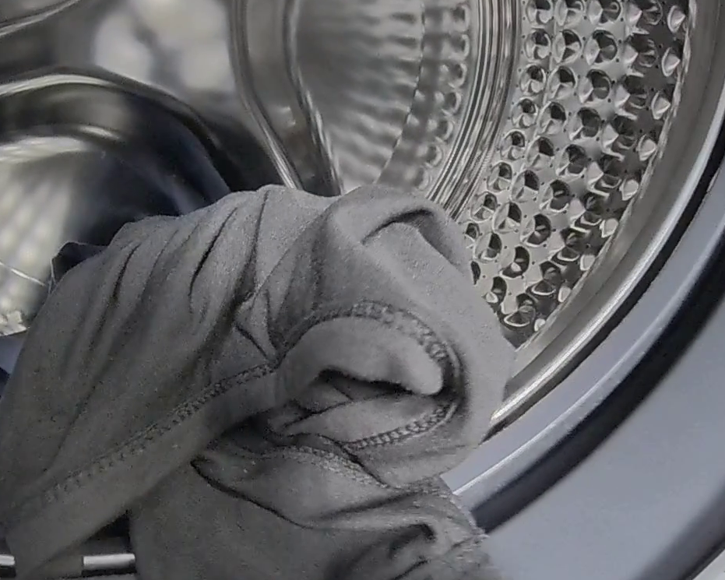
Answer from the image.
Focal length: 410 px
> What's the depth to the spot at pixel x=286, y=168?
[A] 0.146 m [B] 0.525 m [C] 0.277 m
[C] 0.277 m
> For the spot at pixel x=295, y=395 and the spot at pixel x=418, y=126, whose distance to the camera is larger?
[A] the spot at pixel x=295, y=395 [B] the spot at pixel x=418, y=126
[B] the spot at pixel x=418, y=126
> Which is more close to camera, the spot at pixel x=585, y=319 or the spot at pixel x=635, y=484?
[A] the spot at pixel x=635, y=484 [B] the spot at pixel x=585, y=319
[A] the spot at pixel x=635, y=484
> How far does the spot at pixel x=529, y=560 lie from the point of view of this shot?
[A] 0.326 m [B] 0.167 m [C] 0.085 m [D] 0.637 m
[C] 0.085 m
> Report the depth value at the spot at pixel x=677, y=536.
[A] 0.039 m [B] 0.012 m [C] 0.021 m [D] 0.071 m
[D] 0.071 m
